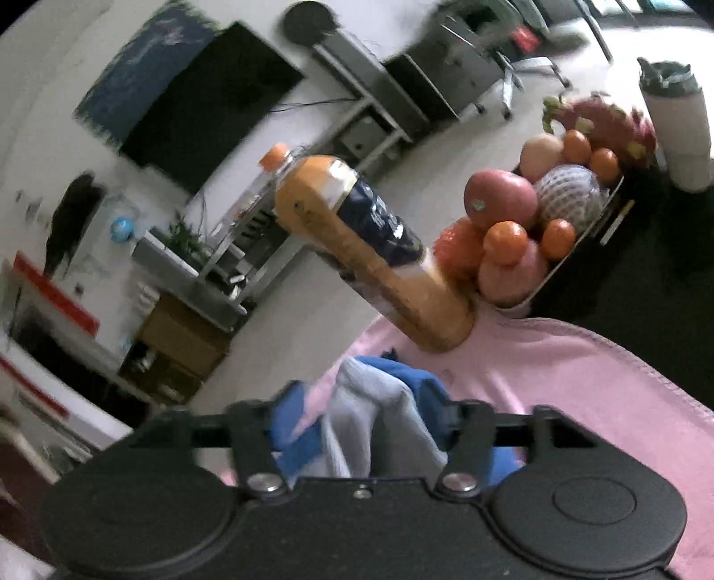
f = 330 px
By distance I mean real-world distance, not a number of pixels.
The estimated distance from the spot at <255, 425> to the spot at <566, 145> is 16.2 in.
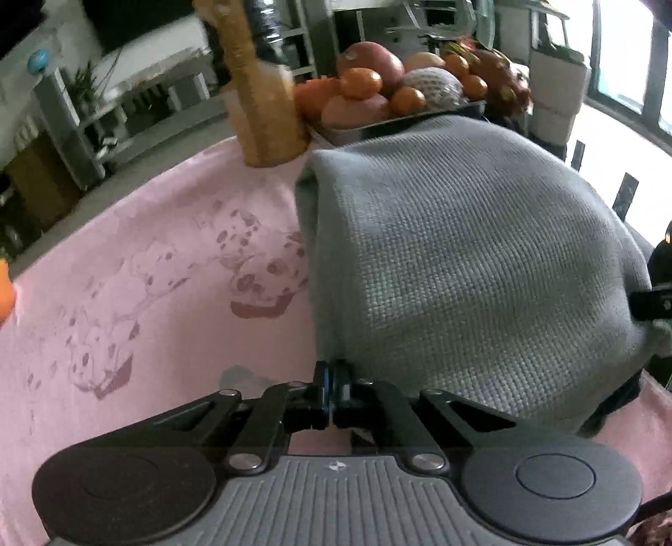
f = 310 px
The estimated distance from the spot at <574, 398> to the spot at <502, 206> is 4.2 in.
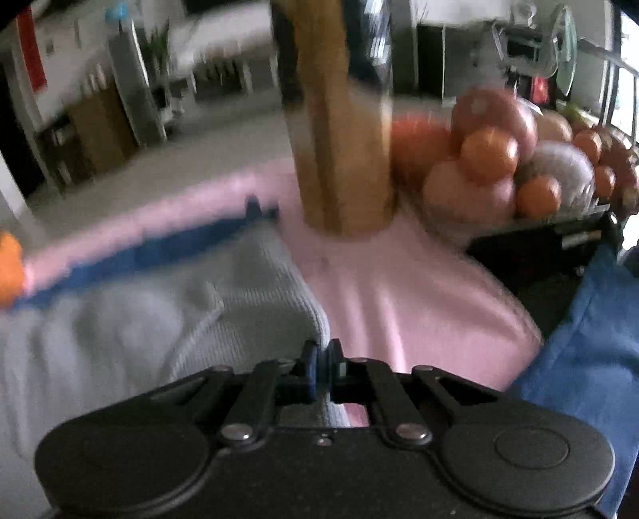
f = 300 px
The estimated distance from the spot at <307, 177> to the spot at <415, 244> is 4.0 in.
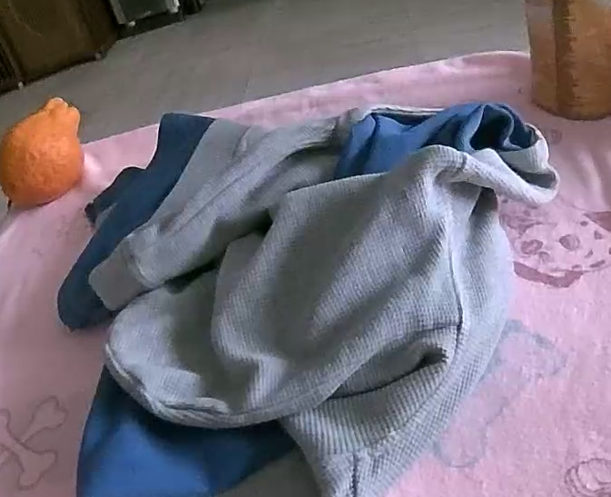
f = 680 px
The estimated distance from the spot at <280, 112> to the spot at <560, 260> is 14.1 in.
